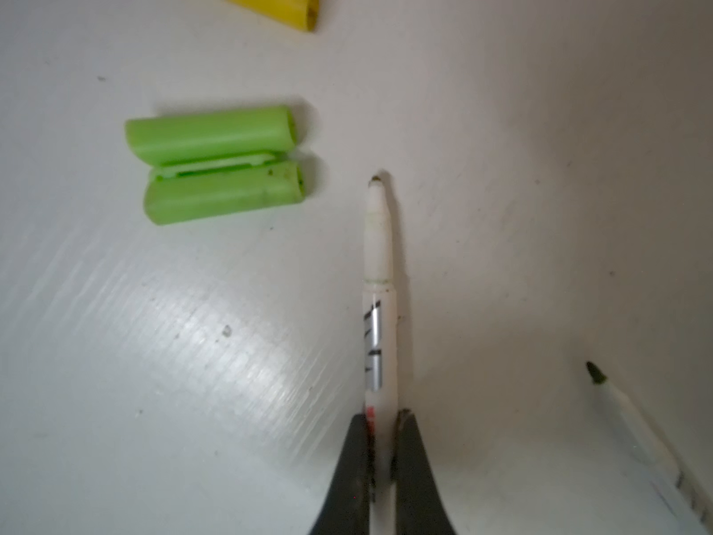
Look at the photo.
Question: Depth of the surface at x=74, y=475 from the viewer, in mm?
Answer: 106

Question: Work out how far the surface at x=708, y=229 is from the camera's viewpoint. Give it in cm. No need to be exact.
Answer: 9

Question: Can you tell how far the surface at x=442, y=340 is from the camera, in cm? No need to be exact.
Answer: 10

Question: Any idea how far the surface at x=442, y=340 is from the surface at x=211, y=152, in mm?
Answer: 86

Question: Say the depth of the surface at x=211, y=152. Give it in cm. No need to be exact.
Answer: 8

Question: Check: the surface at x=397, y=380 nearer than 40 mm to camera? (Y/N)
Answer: N

